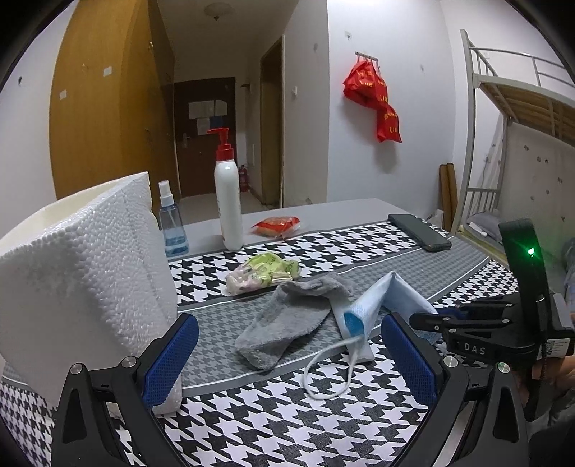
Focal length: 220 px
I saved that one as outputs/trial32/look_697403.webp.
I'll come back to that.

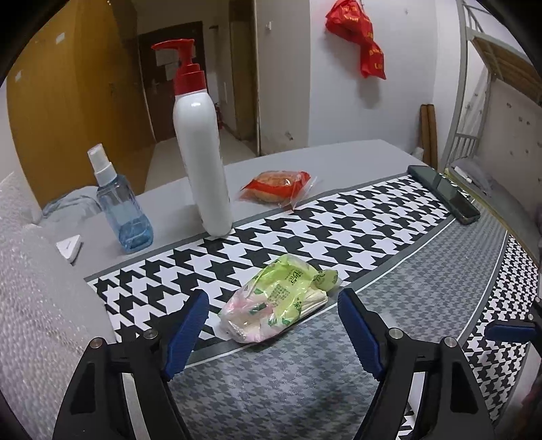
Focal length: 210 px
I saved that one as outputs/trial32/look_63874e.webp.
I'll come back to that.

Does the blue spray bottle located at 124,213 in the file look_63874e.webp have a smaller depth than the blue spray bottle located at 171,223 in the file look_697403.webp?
Yes
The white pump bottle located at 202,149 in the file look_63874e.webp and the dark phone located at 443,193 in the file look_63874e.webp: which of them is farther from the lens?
dark phone
